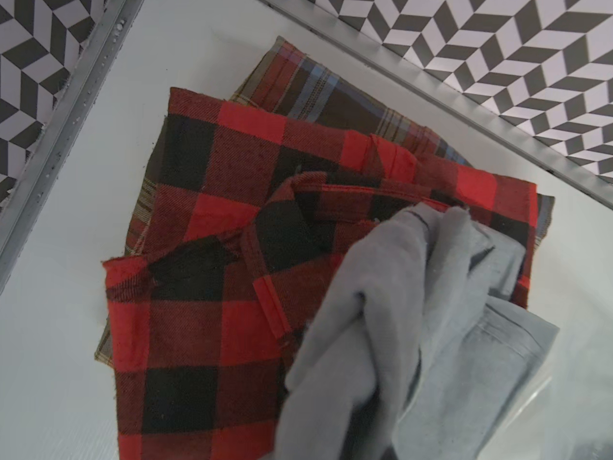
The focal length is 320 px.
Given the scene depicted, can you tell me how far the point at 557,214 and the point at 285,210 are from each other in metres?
0.363

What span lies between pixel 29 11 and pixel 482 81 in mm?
396

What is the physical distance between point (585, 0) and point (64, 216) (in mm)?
414

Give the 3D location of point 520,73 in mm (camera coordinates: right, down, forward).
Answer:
(196, -134, 289)

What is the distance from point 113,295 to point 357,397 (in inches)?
5.66

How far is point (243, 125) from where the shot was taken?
216 mm

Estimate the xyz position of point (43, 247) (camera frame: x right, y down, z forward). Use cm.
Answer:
(-21.2, 1.3, 26.2)

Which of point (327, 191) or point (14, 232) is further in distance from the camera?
point (14, 232)

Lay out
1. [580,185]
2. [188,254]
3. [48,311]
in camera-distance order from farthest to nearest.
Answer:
[580,185] → [48,311] → [188,254]

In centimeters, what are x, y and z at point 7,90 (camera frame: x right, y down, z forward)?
(-23.8, -10.4, 25.4)

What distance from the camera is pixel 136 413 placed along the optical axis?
192 mm

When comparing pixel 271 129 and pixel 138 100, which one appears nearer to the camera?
pixel 271 129

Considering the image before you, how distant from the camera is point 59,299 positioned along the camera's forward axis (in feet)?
0.853

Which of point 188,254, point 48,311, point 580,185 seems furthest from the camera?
point 580,185

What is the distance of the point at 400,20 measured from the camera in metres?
0.283

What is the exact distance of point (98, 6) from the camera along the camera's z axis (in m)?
0.290

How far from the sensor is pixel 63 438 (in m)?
0.254

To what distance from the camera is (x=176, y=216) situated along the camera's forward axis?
0.674 ft

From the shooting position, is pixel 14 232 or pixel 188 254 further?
pixel 14 232

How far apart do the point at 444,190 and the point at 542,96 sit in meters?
0.161

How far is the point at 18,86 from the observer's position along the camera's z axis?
0.850 ft

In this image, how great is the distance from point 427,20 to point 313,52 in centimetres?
10.6

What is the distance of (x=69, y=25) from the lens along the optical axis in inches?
10.86
